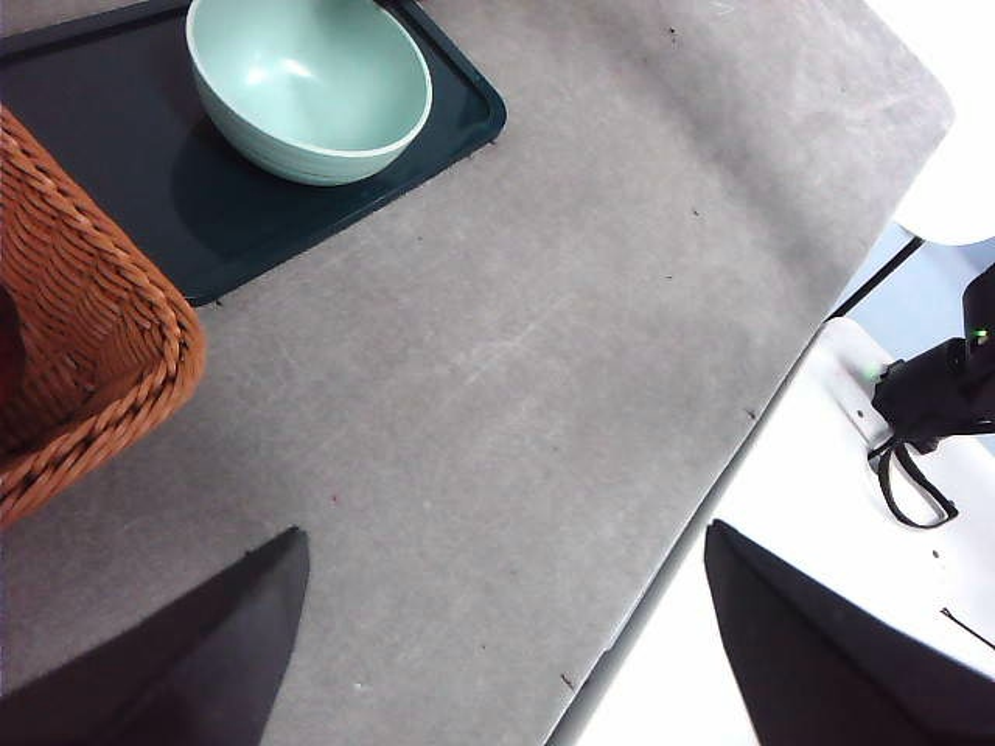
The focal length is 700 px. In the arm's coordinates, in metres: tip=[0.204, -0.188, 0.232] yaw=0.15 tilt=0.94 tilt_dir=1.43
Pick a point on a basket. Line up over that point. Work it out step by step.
Basket: at (112, 334)
Going straight down, the gripper lands at: (327, 689)
Error right in the image ~ -0.106 m
Error up in the image ~ 0.119 m
Image right, in the arm's axes = (cos(yaw), sin(yaw)) = (cos(0.15), sin(0.15)) = (0.989, 0.149)
Image up, in the arm's axes = (-sin(yaw), cos(yaw)) = (-0.149, 0.989)
Move = error right * image right + error up * image up = -0.106 * (0.989, 0.149) + 0.119 * (-0.149, 0.989) = (-0.123, 0.102) m
Target = tip + move = (0.204, -0.188) + (-0.123, 0.102) = (0.081, -0.086) m
Length of the move = sqrt((-0.123)**2 + 0.102**2) = 0.160 m
Already lined up (within 0.02 m)? 0.160 >= 0.02, so no
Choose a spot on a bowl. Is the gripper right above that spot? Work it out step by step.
Bowl: at (316, 86)
Going straight down, the gripper lands at: (327, 689)
Error right in the image ~ -0.051 m
Error up in the image ~ 0.319 m
Image right, in the arm's axes = (cos(yaw), sin(yaw)) = (cos(0.15), sin(0.15)) = (0.989, 0.149)
Image up, in the arm's axes = (-sin(yaw), cos(yaw)) = (-0.149, 0.989)
Move = error right * image right + error up * image up = -0.051 * (0.989, 0.149) + 0.319 * (-0.149, 0.989) = (-0.098, 0.308) m
Target = tip + move = (0.204, -0.188) + (-0.098, 0.308) = (0.106, 0.120) m
Length of the move = sqrt((-0.098)**2 + 0.308**2) = 0.323 m
Lined up (within 0.02 m)? 0.323 >= 0.02, so no
